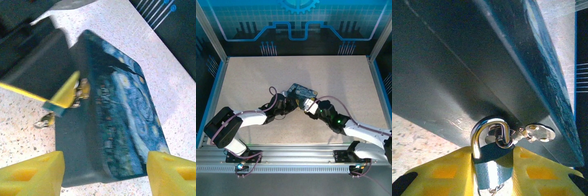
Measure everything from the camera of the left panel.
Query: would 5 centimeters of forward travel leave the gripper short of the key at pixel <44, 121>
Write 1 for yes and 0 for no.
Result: 1
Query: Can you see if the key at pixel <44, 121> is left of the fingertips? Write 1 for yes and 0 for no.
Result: 1
